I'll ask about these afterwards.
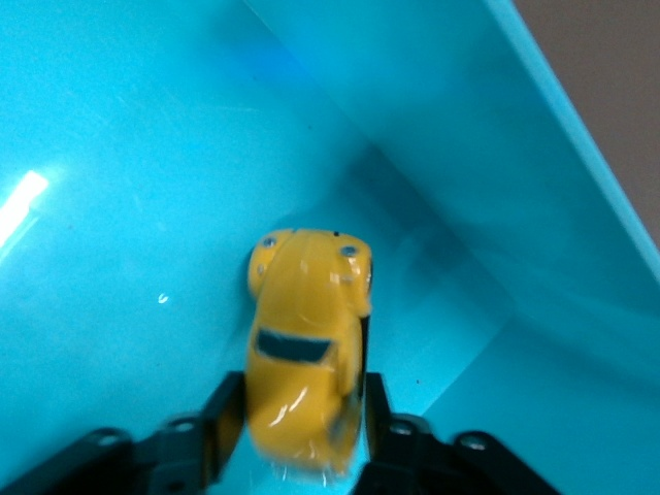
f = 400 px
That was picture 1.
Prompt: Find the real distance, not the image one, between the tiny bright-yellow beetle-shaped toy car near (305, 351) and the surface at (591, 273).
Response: 10.5cm.

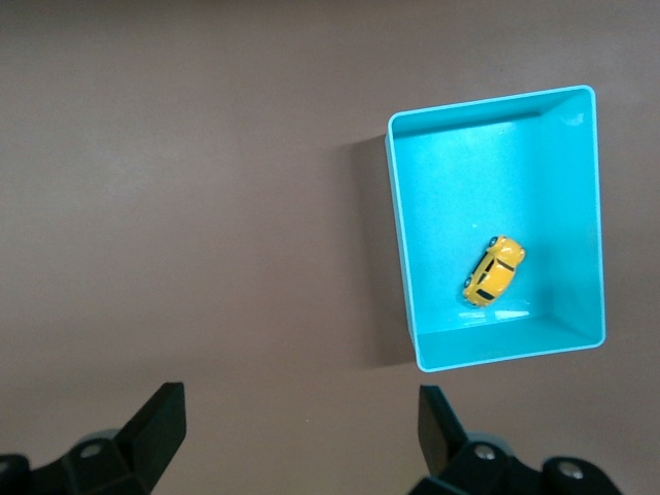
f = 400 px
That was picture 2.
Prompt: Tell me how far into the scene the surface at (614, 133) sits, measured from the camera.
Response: 56.1cm.

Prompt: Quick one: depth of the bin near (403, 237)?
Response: 48.5cm.

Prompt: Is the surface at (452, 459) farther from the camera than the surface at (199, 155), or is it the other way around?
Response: The surface at (199, 155).

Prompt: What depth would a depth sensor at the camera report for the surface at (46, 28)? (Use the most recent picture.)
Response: 53.3cm.

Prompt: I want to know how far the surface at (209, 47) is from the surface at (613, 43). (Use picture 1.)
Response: 20.0cm.

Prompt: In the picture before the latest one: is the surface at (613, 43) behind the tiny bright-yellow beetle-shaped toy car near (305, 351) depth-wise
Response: Yes.

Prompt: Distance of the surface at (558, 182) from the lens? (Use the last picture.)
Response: 54.8cm.

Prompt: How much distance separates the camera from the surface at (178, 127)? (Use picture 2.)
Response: 55.5cm.

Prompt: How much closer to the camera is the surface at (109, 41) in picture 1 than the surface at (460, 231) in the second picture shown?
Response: 43.9cm.

